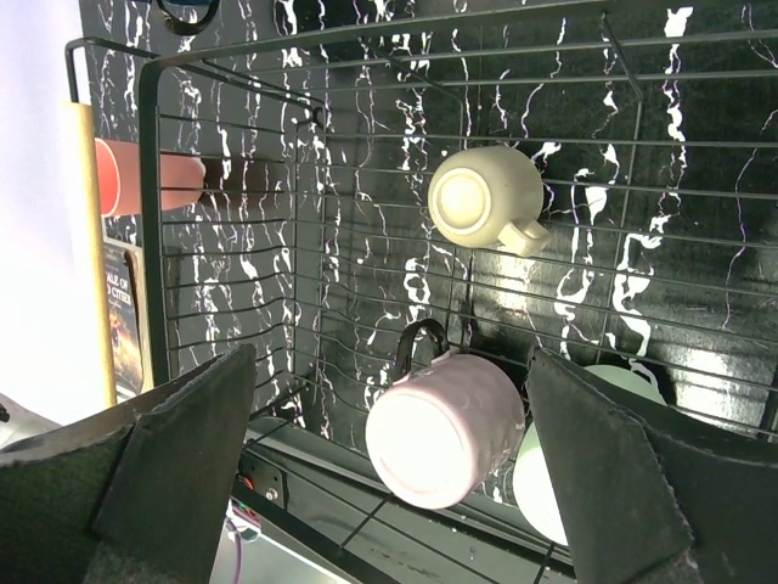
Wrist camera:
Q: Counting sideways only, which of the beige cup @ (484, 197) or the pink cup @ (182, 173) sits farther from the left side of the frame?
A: The beige cup
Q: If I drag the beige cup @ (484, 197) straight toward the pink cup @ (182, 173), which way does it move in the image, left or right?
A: Left
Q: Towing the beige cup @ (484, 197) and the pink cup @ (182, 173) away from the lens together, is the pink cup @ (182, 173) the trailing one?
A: No
